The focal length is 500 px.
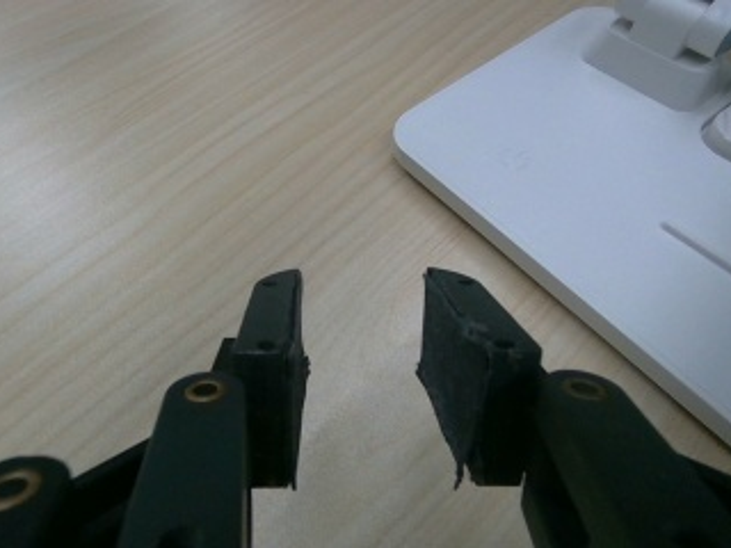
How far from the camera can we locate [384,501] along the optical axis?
130 millimetres

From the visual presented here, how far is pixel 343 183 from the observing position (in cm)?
19.1

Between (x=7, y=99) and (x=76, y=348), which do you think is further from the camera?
(x=7, y=99)

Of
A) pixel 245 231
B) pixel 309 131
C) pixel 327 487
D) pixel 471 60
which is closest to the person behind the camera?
pixel 327 487

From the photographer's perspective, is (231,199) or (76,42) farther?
(76,42)

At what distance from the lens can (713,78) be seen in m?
0.183

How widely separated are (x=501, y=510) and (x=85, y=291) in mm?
147

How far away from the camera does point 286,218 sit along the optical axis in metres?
0.182

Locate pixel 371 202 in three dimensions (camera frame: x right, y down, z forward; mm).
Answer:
(2, -27, 186)

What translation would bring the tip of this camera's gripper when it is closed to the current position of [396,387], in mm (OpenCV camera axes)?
(9, 26, 33)

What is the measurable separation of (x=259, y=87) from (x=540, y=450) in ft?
0.663

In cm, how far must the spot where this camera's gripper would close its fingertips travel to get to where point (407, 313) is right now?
4.8

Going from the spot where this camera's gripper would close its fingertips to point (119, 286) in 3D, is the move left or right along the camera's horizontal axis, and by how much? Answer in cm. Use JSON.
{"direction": "left", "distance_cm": 8.5}

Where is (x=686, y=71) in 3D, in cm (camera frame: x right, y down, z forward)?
(11.1, -7.0, 18.1)

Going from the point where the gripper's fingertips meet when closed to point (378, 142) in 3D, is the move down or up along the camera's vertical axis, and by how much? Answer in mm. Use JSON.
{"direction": "up", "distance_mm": 61}

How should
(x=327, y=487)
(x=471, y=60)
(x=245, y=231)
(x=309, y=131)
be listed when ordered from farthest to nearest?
(x=471, y=60) → (x=309, y=131) → (x=245, y=231) → (x=327, y=487)

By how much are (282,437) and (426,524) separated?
2.84 inches

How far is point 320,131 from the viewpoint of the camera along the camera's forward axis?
20.7cm

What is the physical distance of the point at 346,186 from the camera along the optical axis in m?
0.190

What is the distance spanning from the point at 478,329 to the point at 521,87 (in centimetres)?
15.2

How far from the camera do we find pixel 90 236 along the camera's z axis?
0.582 feet

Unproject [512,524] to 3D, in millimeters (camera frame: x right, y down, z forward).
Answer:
(37, 63, 128)

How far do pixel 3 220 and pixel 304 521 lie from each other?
6.35 inches

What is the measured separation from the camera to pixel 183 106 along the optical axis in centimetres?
21.8

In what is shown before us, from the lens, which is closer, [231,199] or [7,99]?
[231,199]

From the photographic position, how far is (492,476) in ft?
0.257
